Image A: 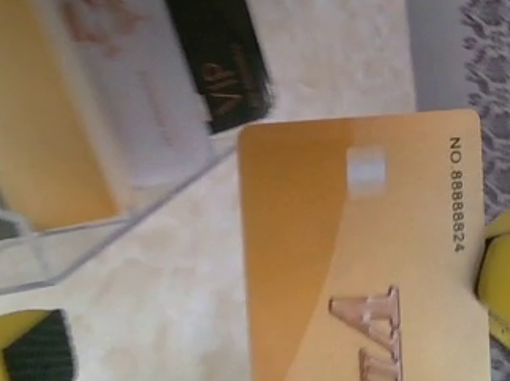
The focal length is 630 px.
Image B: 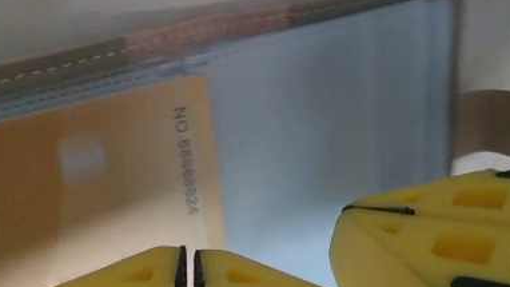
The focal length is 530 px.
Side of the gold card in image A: right.
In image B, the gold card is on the left.
